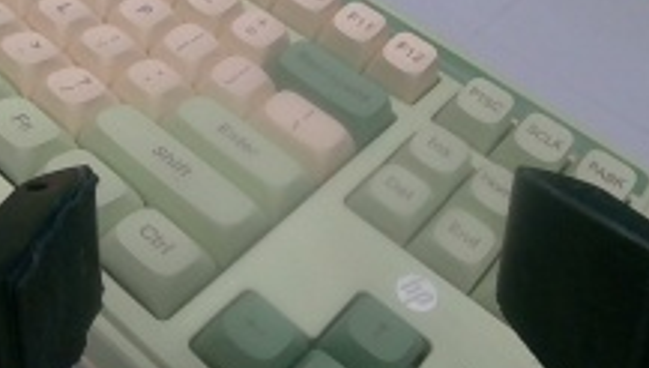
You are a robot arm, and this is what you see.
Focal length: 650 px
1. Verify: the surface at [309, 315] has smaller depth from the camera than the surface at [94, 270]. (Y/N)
N
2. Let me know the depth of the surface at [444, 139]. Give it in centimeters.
Approximately 18.2 cm.
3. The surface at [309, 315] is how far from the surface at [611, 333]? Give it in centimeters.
~7.5 cm
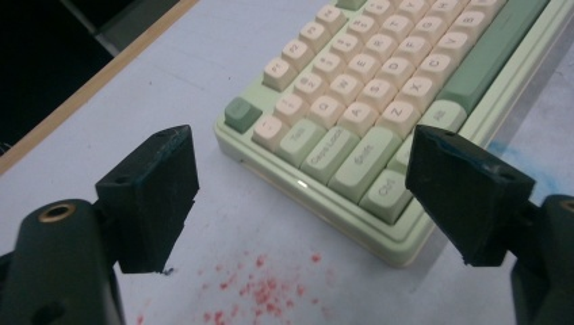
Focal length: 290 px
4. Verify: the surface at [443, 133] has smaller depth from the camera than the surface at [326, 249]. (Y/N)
Y
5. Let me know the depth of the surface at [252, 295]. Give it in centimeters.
Approximately 15.7 cm.
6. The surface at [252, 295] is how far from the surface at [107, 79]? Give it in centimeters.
~36.9 cm
